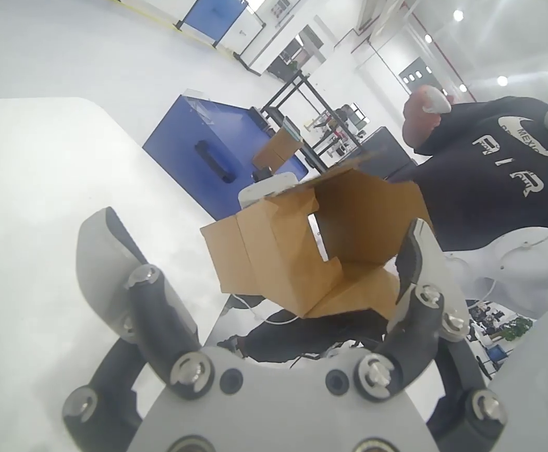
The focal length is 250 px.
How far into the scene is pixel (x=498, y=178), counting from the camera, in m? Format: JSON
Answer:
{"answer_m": 0.537}
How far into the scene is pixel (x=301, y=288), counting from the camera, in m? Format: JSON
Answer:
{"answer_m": 0.167}
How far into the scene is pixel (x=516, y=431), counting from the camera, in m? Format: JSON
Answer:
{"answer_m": 0.226}
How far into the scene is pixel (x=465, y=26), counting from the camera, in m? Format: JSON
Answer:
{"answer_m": 4.910}
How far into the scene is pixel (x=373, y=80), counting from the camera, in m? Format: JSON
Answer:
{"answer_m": 6.641}
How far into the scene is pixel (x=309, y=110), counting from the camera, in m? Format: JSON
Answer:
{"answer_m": 5.965}
